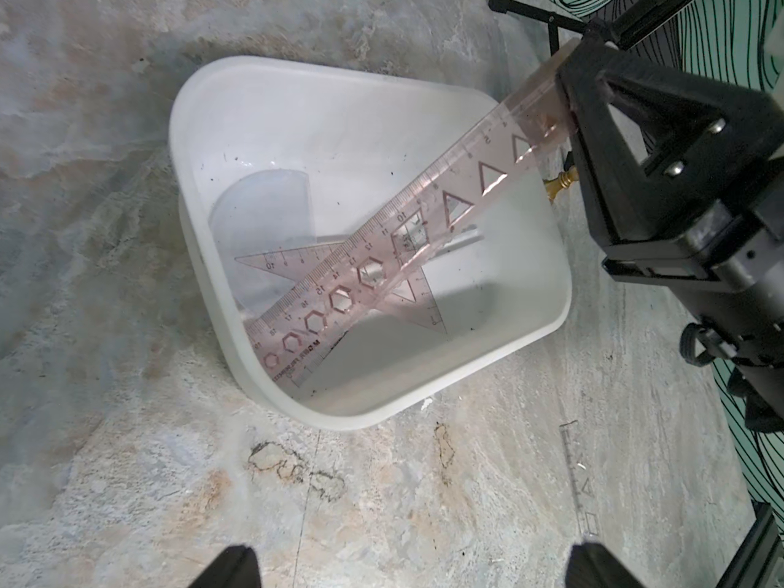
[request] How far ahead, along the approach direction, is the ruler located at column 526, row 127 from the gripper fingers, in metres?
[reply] about 0.156 metres
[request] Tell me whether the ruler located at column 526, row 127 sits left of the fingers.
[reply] no
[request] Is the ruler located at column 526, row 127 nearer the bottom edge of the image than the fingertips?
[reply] no
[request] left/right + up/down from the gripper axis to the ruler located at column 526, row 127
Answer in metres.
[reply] 0.054 metres to the right, then 0.080 metres up
